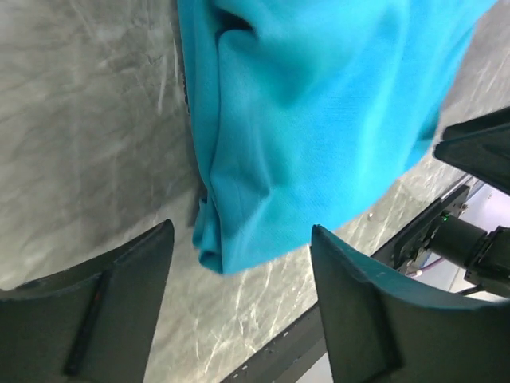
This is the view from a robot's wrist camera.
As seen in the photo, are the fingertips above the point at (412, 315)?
Yes
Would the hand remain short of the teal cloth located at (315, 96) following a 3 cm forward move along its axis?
Yes
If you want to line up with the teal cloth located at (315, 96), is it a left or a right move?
Right
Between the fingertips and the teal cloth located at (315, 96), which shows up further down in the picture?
The fingertips
